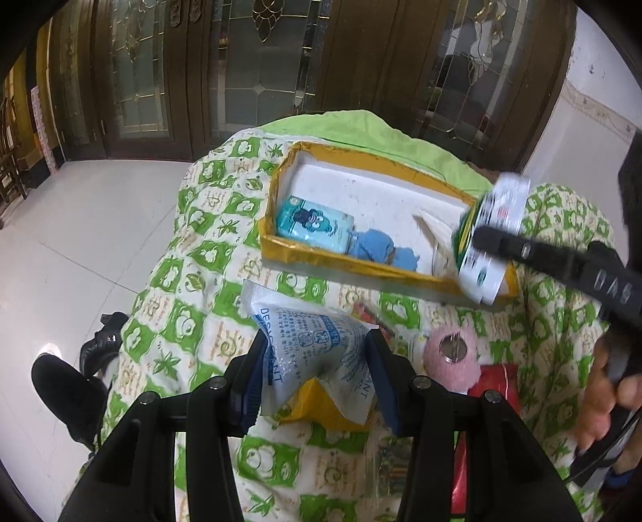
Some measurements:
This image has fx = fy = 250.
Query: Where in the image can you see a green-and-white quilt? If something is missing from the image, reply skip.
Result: <176, 281>
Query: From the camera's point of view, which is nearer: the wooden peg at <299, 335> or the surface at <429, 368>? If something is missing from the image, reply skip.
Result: skip
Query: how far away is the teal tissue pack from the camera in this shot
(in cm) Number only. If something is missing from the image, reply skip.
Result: 24.0
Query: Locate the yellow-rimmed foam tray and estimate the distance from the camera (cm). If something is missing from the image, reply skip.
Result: <361, 264>, 19.5 centimeters
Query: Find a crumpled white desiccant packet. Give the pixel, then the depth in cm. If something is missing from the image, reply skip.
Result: <309, 353>, 10.3 centimeters
